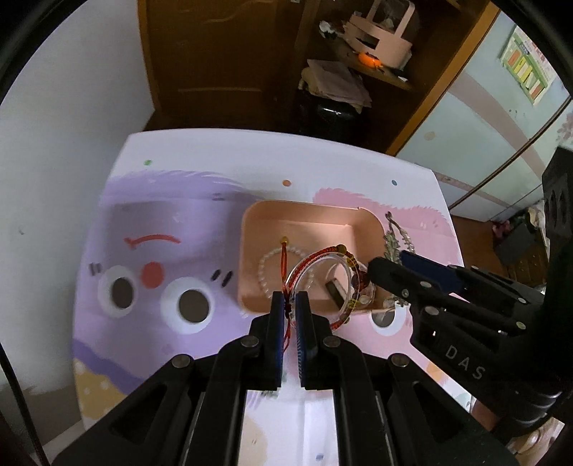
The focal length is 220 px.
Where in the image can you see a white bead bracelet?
[267, 267]

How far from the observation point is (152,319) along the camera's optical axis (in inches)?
8.41

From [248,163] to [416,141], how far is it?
774 millimetres

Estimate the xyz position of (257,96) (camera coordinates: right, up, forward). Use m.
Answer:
(-0.171, 0.904, 1.135)

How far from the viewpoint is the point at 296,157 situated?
0.340 meters

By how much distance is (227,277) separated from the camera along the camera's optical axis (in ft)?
0.825

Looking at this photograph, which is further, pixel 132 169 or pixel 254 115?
pixel 254 115

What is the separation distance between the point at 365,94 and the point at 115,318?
1.160 meters

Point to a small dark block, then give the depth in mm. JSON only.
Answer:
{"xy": [335, 290], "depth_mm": 249}

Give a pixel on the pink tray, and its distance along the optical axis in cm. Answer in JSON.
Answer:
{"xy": [304, 210], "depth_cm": 26.7}

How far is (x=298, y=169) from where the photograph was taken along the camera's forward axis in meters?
0.332

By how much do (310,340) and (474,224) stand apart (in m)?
2.126

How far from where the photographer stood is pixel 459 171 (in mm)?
857

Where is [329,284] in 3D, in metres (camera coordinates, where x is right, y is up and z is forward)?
(0.052, -0.048, 0.256)

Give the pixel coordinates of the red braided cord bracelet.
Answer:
(308, 260)

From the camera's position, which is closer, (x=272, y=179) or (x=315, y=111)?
(x=272, y=179)

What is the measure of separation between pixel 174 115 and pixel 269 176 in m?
1.354

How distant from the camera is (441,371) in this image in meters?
0.249

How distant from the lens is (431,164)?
33.18 inches

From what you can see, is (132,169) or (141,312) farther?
(132,169)

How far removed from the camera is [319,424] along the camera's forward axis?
20.0 cm
